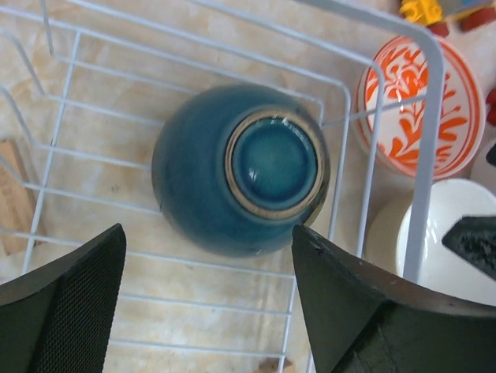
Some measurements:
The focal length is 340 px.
[request] How far past the fingertips, in the pointing direction, is the dark teal bowl seen at (241,169)?
(A) 0.02 m
(B) 0.06 m
(C) 0.05 m
(D) 0.03 m
[reply] (C) 0.05 m
[request] How far past the fingertips, in the pointing direction, is the dish rack seen at (211,71)?
(A) 0.17 m
(B) 0.27 m
(C) 0.44 m
[reply] (A) 0.17 m
[request] How far past the fingertips, in the pointing direction, is the orange-patterned bowl seen at (399,58)?
(A) 0.70 m
(B) 0.29 m
(C) 0.18 m
(D) 0.45 m
[reply] (C) 0.18 m
[request] What lateral correction lines the TCP up with the orange-patterned bowl seen at (399,58)?
(A) 0.16 m left
(B) 0.16 m right
[reply] (B) 0.16 m right
